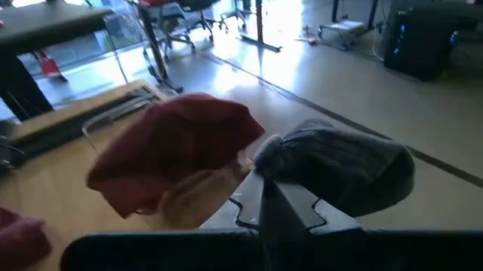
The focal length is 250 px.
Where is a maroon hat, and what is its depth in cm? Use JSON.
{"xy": [190, 135], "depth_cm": 28.9}
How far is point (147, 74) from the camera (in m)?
2.769
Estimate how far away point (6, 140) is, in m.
0.533
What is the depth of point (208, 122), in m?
0.289
